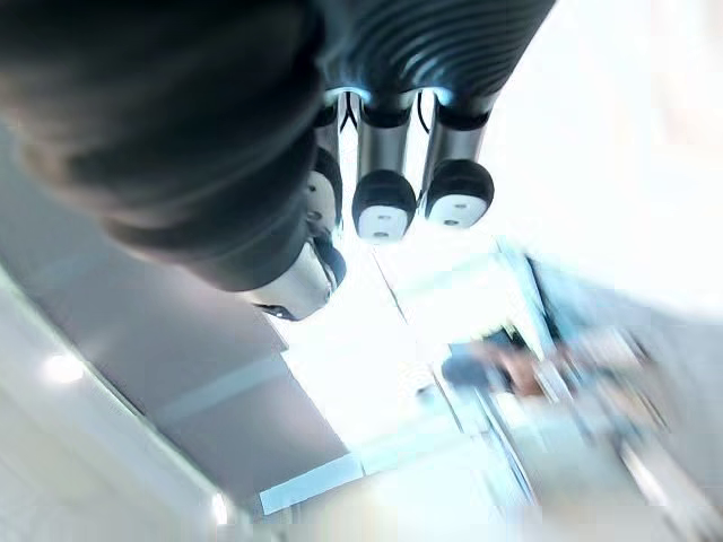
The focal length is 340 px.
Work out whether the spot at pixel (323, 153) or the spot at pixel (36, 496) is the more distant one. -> spot at pixel (36, 496)
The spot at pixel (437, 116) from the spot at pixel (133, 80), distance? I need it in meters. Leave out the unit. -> 0.08
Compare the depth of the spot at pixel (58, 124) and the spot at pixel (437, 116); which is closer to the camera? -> spot at pixel (58, 124)
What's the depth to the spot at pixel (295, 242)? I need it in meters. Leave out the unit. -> 0.09
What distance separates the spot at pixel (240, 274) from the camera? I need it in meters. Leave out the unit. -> 0.09
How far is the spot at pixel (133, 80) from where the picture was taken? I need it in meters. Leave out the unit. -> 0.04
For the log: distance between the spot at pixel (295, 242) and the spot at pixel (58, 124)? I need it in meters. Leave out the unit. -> 0.05
